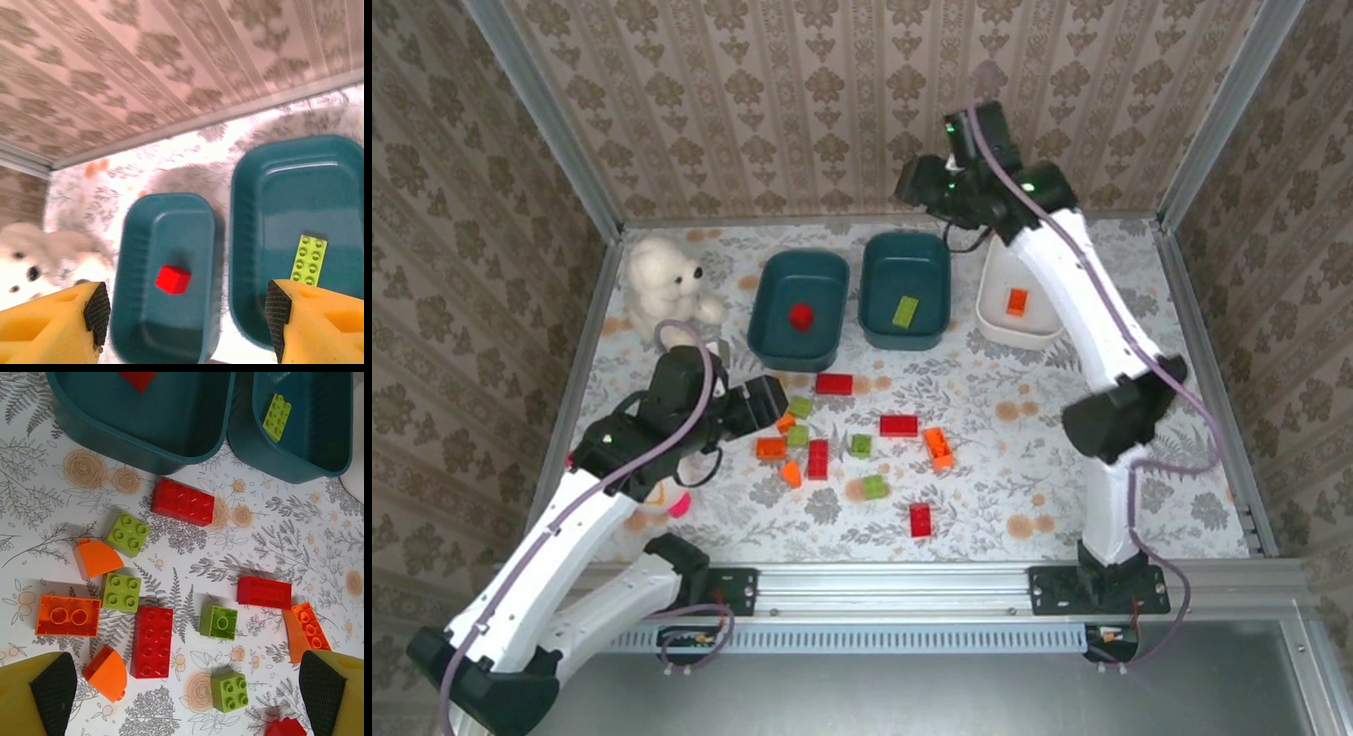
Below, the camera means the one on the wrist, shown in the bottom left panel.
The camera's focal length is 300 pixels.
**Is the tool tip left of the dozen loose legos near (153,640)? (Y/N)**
N

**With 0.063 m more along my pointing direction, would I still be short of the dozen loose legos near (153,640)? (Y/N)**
Y

